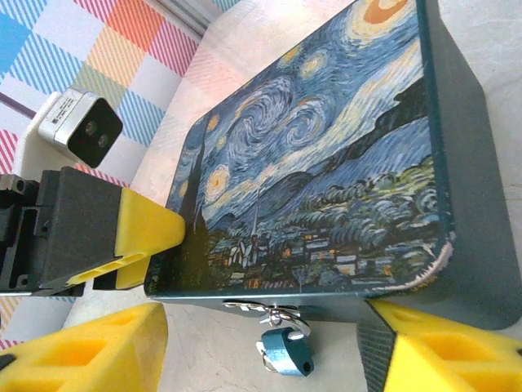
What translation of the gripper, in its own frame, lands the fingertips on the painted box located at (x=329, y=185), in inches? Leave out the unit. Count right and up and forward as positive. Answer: 0.9, 1.1, 1.2
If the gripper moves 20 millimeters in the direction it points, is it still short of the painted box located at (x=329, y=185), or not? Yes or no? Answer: yes
